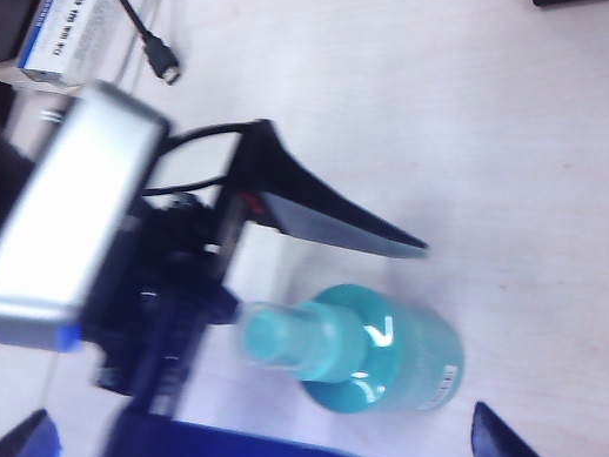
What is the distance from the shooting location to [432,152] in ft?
0.908

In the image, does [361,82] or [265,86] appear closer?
[361,82]

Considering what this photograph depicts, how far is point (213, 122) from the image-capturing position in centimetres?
38.3

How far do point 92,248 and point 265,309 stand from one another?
55 mm

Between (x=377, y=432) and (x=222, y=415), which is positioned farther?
(x=222, y=415)

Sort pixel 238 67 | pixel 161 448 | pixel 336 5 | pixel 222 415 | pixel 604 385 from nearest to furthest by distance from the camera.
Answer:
pixel 161 448 < pixel 604 385 < pixel 222 415 < pixel 336 5 < pixel 238 67

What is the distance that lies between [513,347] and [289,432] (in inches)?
4.86

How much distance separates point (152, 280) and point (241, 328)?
5.7 centimetres

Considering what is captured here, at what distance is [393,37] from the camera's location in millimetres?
311

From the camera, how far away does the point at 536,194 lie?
0.242m

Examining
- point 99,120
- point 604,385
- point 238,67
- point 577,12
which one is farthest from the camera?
point 238,67

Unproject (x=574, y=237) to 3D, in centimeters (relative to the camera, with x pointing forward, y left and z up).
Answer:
(22.8, -11.6, -0.4)

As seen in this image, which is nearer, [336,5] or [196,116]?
[336,5]

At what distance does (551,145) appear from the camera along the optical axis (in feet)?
0.797

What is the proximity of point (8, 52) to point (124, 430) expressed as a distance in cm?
54.5

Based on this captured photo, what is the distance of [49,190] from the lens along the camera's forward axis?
13.5 centimetres

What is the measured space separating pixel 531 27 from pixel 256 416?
0.249 metres

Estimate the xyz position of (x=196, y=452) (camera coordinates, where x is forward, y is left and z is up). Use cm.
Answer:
(18.2, 3.5, -7.4)

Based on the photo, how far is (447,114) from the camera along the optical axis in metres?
0.277

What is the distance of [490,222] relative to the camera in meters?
0.250

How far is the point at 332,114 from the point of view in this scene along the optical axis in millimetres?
322

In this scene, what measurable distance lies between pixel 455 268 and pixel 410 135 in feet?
0.255

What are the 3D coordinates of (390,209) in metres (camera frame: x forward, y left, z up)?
(0.282, -0.046, 0.010)
